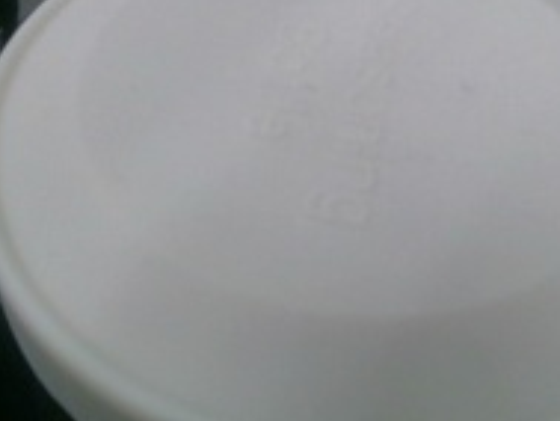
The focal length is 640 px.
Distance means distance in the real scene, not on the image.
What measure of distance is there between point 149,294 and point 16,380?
35mm

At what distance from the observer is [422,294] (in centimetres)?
6.5

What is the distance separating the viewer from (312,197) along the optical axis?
0.070 meters

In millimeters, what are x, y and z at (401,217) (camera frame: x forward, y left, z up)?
(70, -13, -1)

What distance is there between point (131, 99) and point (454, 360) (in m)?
0.046

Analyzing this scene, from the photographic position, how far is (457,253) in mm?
68

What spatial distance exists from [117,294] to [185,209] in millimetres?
12

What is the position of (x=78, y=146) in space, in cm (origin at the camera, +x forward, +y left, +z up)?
(7.2, 2.3, 0.7)

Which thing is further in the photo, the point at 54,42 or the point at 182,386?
the point at 54,42

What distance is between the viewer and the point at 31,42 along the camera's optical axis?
7.9 cm

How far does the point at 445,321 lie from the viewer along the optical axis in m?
0.063

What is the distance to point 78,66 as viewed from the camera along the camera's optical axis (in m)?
0.078

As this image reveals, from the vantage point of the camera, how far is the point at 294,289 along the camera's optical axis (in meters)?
0.064

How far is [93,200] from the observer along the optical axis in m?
0.068

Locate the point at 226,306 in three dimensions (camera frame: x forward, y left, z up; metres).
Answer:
(0.063, 0.005, -0.009)

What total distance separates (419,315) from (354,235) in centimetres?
1.0

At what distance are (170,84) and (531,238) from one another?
0.146ft

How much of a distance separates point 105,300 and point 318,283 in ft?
0.069

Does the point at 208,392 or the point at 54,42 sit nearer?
the point at 208,392

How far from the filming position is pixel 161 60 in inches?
3.14
